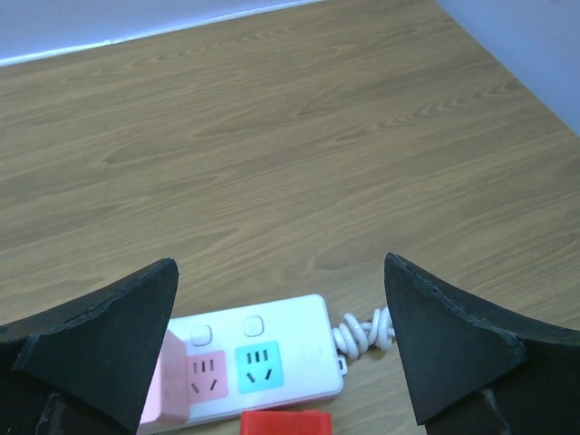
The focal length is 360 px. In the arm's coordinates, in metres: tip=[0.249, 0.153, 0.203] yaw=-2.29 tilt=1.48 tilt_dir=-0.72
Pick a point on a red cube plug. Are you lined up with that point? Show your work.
Red cube plug: pixel (252, 419)
Going straight down, the gripper lands at: (295, 357)
Gap right in the picture ≈ -0.026 m
Gap up in the picture ≈ -0.044 m
Picture right, in the arm's axes = (cos(yaw), sin(yaw)) = (cos(-2.29), sin(-2.29)) = (-0.659, -0.752)
Picture up, in the arm's axes = (-sin(yaw), cos(yaw)) = (0.752, -0.659)
Move = gap right * picture right + gap up * picture up = -0.026 * (-0.659, -0.752) + (-0.044) * (0.752, -0.659) = (-0.016, 0.049) m
Target = tip + move = (0.249, 0.153) + (-0.016, 0.049) = (0.233, 0.202) m
Distance to move = sqrt((-0.016)^2 + 0.049^2) = 0.052 m
Lined up (within 0.02 m)? 0.052 >= 0.02, so no
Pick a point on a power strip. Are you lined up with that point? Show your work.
Power strip: pixel (232, 362)
Going straight down, the gripper lands at: (295, 357)
Gap right in the picture ≈ -0.048 m
Gap up in the picture ≈ -0.003 m
Picture right, in the arm's axes = (cos(yaw), sin(yaw)) = (cos(-2.29), sin(-2.29)) = (-0.659, -0.752)
Picture up, in the arm's axes = (-sin(yaw), cos(yaw)) = (0.752, -0.659)
Move = gap right * picture right + gap up * picture up = -0.048 * (-0.659, -0.752) + (-0.003) * (0.752, -0.659) = (0.029, 0.038) m
Target = tip + move = (0.249, 0.153) + (0.029, 0.038) = (0.278, 0.191) m
Distance to move = sqrt(0.029^2 + 0.038^2) = 0.048 m
Lined up (within 0.02 m)? 0.048 >= 0.02, so no
